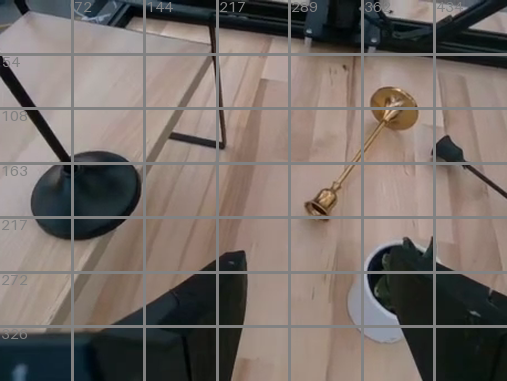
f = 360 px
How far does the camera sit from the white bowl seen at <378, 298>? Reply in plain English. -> It's roughly 301 millimeters from the lens.
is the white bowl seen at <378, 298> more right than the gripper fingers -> Yes
